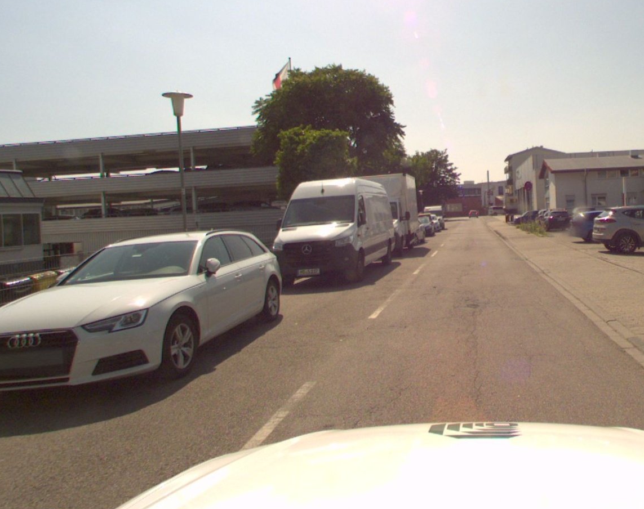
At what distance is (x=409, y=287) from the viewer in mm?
12199

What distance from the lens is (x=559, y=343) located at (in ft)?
20.6

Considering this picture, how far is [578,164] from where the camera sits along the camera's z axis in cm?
5124

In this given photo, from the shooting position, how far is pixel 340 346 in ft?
24.0

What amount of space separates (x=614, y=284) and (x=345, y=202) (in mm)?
6852

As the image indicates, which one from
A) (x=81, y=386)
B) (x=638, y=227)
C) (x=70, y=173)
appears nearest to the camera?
(x=81, y=386)

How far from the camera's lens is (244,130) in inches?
1703

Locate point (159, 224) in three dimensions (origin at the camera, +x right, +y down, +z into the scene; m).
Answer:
(-11.82, -2.36, 46.50)

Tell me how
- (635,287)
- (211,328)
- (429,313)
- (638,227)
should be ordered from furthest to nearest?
1. (638,227)
2. (635,287)
3. (429,313)
4. (211,328)

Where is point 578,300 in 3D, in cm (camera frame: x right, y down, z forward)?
(444, 84, 887)

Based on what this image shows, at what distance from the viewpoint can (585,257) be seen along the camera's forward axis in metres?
16.4

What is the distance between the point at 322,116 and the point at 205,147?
41.4 ft

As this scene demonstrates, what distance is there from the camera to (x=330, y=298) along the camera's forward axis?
12026mm

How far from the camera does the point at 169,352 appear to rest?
584cm

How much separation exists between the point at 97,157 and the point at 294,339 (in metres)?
44.7

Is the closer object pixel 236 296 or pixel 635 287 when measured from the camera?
pixel 236 296

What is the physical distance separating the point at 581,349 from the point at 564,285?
16.9ft

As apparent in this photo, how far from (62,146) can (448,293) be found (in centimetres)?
4584

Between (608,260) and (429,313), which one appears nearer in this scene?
(429,313)

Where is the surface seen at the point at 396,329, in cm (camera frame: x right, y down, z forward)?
(109, 107, 799)

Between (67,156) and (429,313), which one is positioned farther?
(67,156)

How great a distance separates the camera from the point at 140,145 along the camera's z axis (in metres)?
46.8

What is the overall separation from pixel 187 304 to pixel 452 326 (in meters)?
3.52
